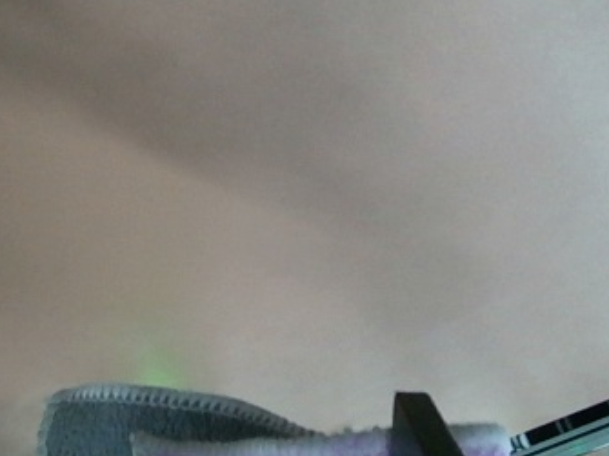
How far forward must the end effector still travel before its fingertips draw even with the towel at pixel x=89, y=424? 0.065 metres
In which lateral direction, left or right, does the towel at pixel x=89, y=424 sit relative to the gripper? left
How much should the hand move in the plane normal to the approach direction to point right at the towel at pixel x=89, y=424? left: 0.036 metres, then down: 0.029 metres
